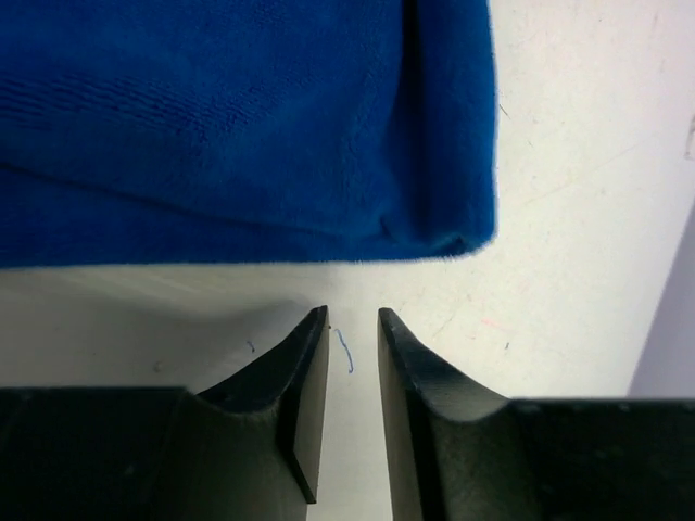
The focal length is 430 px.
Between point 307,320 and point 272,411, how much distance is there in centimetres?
6.5

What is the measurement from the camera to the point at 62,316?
114mm

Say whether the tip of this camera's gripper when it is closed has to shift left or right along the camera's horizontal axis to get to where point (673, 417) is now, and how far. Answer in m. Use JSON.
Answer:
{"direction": "right", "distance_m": 0.026}

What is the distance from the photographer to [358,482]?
0.678 feet

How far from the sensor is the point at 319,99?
139mm

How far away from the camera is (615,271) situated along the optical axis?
0.367 meters

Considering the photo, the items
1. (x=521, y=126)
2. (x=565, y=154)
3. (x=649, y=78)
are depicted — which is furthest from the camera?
(x=649, y=78)

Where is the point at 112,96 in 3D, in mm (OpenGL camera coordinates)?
(-59, 41, -102)

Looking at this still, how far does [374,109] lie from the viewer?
0.483 feet

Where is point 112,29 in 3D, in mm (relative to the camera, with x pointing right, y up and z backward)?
(-59, 57, -102)

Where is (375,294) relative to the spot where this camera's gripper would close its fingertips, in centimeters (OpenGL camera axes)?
(1.0, 0.6, -3.8)

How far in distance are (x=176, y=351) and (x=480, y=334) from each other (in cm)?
17.2

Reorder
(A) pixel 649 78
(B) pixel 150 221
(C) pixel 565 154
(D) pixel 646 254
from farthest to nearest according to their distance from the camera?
(D) pixel 646 254, (A) pixel 649 78, (C) pixel 565 154, (B) pixel 150 221

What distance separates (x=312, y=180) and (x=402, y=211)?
3.8cm

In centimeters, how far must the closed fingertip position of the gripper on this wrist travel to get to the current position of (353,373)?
4.9

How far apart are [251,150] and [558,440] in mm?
117

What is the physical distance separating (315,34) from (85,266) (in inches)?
3.82

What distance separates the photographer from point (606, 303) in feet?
1.211

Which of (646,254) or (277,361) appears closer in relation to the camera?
(277,361)

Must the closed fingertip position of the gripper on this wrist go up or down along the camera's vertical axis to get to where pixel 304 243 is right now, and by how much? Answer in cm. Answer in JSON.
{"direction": "up", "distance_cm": 2.6}

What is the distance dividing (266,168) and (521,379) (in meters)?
0.242

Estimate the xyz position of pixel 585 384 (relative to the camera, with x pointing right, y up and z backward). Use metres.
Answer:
(0.205, -0.105, -0.378)

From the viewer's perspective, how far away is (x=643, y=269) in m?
0.413

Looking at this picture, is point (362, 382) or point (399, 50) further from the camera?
point (362, 382)

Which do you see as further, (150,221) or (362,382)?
(362,382)

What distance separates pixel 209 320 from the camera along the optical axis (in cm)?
14.1

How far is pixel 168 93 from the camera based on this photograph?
109mm
